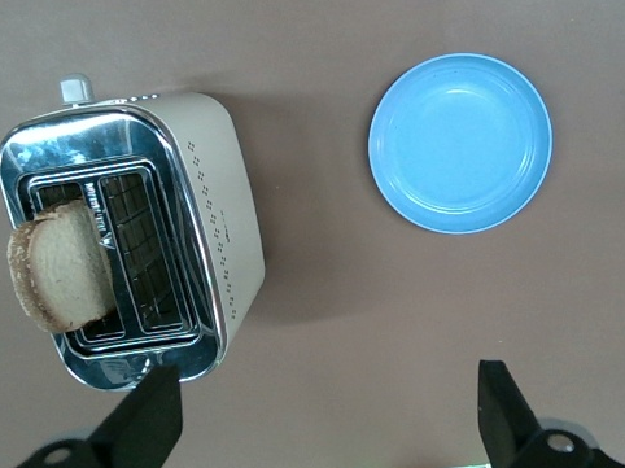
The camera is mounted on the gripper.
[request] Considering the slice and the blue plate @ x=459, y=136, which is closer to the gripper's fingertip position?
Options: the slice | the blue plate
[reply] the slice
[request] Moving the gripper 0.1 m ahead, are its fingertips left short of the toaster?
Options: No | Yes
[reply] Yes
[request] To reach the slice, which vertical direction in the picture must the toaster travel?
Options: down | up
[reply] down
